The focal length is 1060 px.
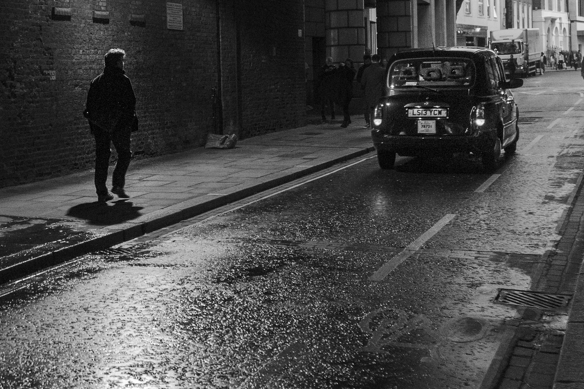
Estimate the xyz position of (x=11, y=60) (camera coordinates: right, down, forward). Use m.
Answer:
(-3.75, -1.80, 13.87)

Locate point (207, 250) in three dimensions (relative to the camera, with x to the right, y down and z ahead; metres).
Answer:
(-0.77, 0.51, 9.54)

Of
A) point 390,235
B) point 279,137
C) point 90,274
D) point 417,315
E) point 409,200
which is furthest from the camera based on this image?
point 279,137

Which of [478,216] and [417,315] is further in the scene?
[478,216]

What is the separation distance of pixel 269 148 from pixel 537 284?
1207 centimetres

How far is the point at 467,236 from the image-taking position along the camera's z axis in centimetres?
1002

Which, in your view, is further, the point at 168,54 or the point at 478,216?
the point at 168,54

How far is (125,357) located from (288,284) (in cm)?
223

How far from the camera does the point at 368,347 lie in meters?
6.20

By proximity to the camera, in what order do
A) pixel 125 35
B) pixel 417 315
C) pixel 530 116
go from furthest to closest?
pixel 530 116 > pixel 125 35 > pixel 417 315

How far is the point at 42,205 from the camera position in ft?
39.9

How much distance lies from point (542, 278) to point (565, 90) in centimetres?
3559

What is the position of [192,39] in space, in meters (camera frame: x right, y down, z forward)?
(-1.86, -2.90, 19.66)

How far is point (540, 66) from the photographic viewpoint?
6973cm

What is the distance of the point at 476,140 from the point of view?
49.2ft

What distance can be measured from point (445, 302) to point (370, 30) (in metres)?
28.5

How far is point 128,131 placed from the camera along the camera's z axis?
495 inches

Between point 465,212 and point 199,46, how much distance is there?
962 cm

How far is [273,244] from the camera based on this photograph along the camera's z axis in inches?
386

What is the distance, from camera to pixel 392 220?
1107 centimetres

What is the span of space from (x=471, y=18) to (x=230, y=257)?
58.2m

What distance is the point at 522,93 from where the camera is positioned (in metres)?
41.2

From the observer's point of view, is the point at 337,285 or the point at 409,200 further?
the point at 409,200
